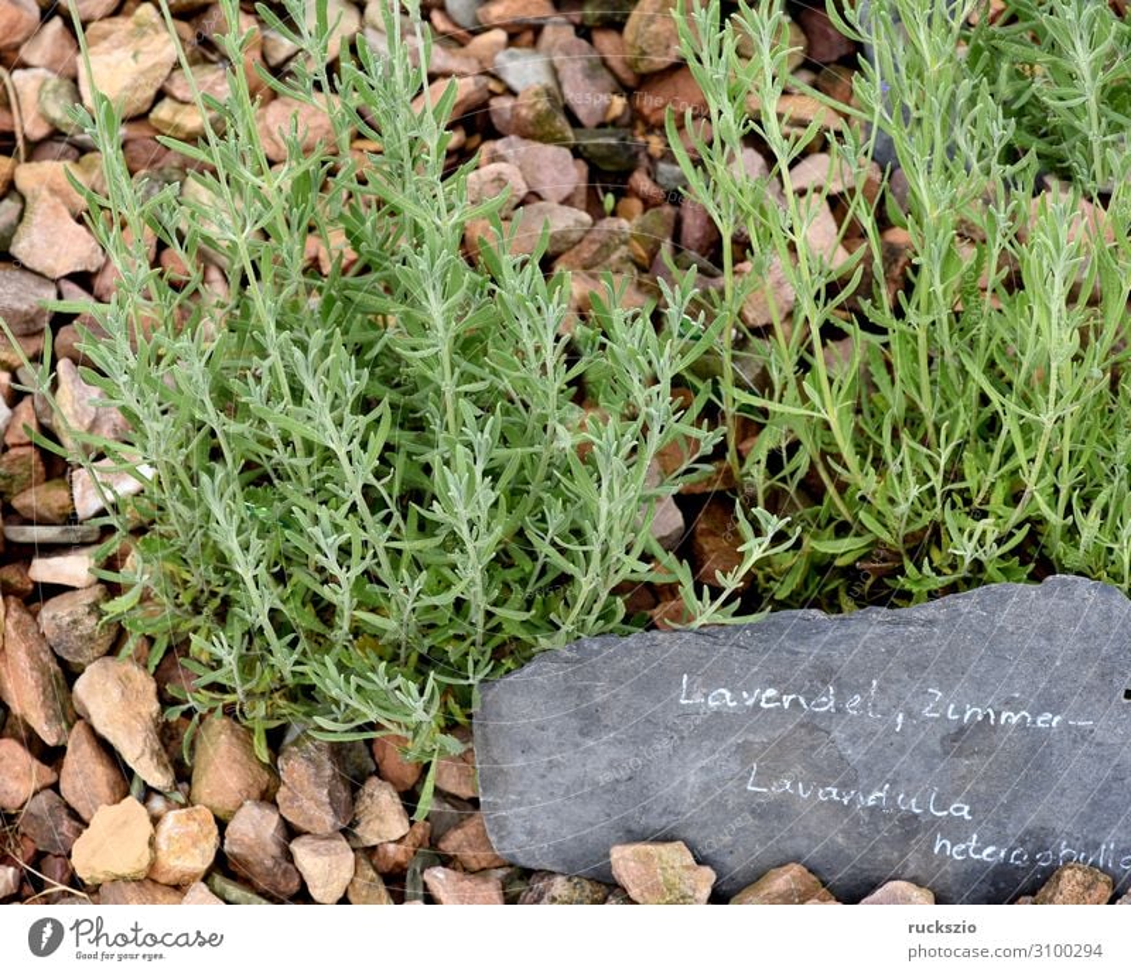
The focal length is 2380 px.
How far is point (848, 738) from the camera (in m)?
0.94
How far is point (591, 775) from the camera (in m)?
0.94
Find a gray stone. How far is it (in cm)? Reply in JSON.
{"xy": [313, 788], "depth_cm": 95.4}
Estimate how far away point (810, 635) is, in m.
0.93
